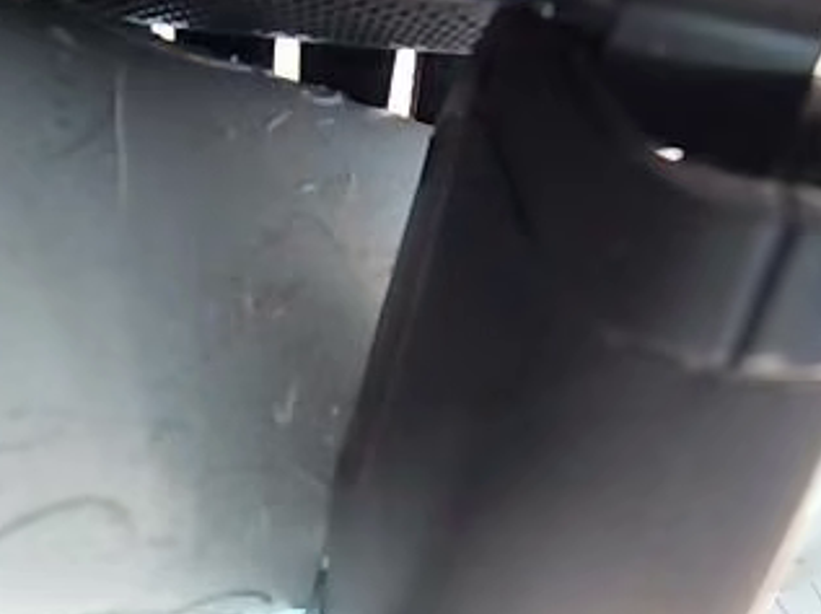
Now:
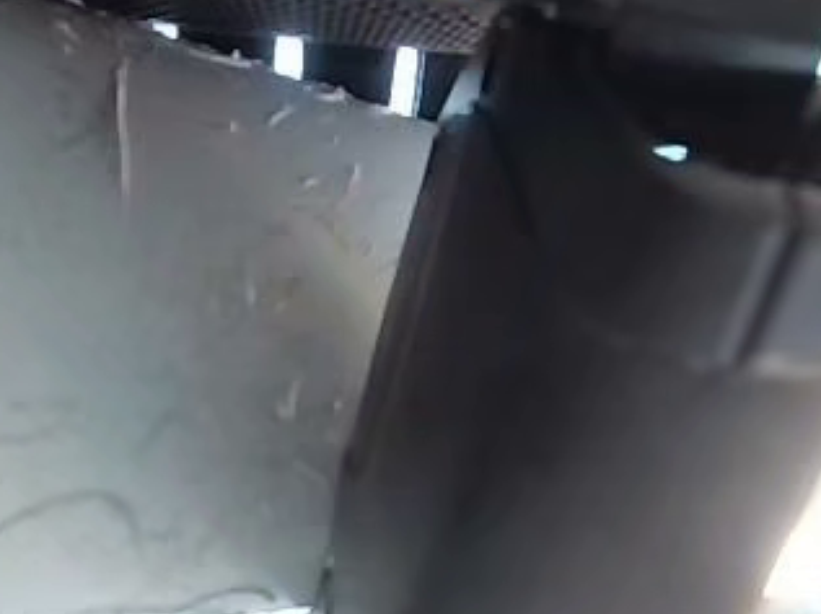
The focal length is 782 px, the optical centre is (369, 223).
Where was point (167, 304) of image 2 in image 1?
moved
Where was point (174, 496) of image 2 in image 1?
moved
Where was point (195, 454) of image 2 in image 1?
moved
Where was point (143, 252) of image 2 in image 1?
moved
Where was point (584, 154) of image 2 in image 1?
on the gripper
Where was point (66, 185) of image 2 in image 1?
moved
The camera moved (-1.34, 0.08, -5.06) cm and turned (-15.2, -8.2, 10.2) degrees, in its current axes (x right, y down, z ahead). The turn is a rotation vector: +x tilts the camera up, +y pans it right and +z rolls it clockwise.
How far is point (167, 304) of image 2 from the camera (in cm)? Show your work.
Same point in image 1: it moved, so can't triangulate
Depth ≈ 7.8 cm
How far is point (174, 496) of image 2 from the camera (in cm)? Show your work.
Same point in image 1: it moved, so can't triangulate
Depth ≈ 7.6 cm
